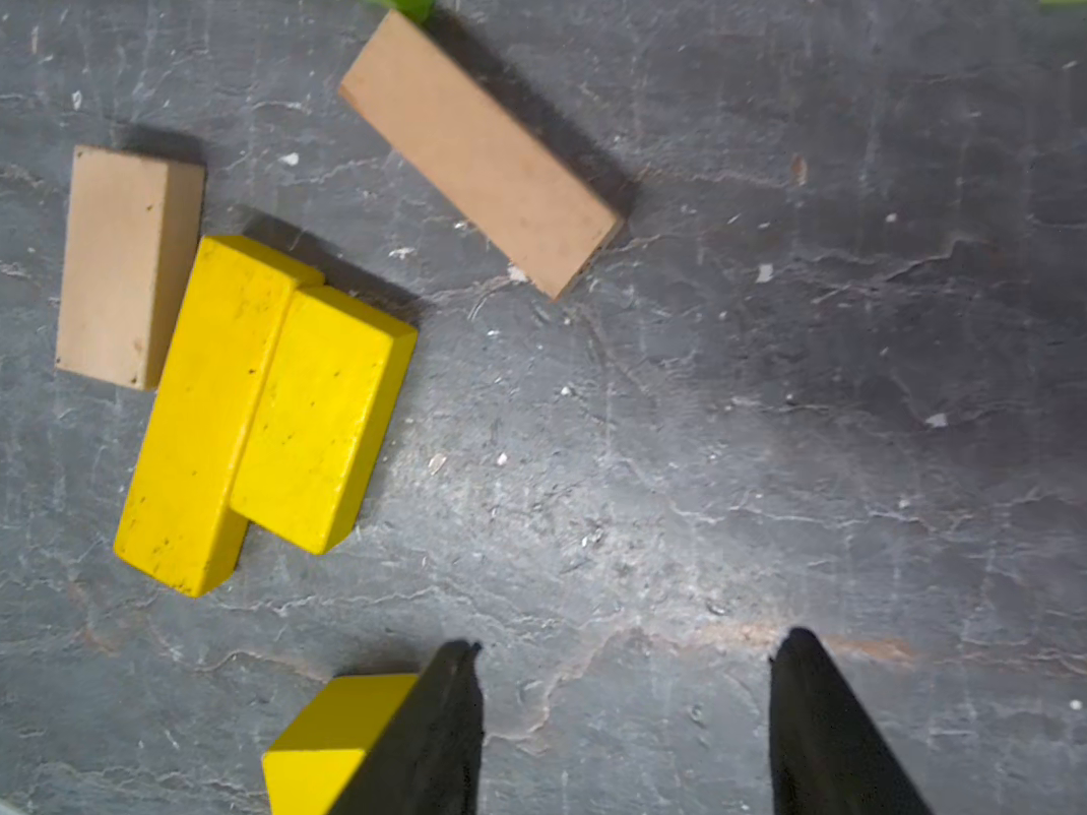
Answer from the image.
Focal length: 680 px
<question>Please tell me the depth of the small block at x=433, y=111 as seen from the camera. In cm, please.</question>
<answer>16.8 centimetres</answer>
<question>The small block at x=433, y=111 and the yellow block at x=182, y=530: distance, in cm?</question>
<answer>12.8 centimetres</answer>
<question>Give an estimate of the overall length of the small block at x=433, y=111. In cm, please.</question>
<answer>7.4 centimetres</answer>
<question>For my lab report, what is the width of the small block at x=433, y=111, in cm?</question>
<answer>2.4 centimetres</answer>
